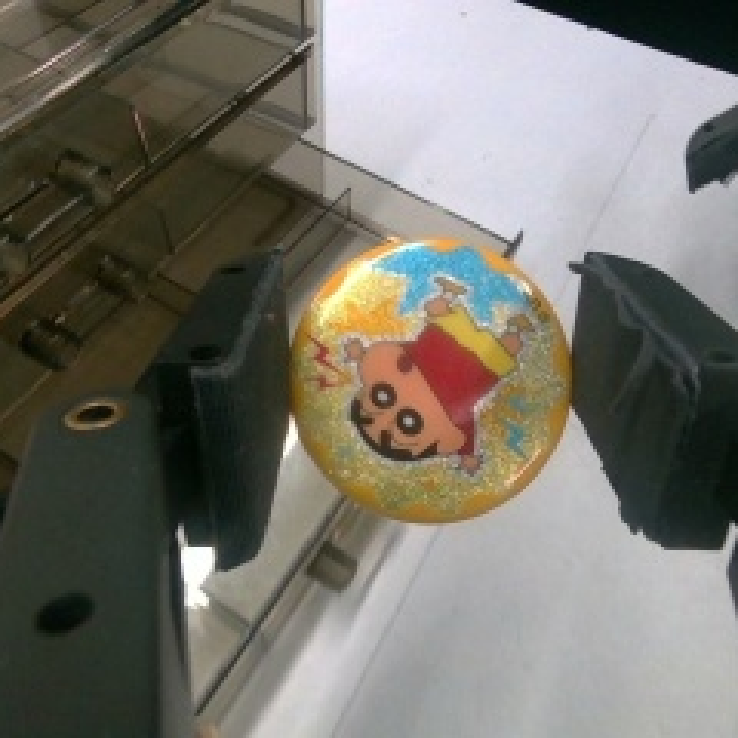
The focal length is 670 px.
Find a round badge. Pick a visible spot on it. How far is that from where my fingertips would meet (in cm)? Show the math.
Where the fingertips would meet: at (417, 340), depth ≈ 10.8 cm
Round badge: at (428, 345), depth ≈ 9.3 cm
Forward = object depth − fingertip depth = 9.3 − 10.8 = -1.5 cm
Right of the fingertips ≈ 0.1 cm
Down from the fingertips ≈ 0.1 cm
Straight-line distance = √(forward² + right² + down²) = √((-1.5)² + 0.1² + 0.1²) = 1.5 cm
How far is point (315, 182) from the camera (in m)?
0.256
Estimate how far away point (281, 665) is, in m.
0.175
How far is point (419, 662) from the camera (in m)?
0.179
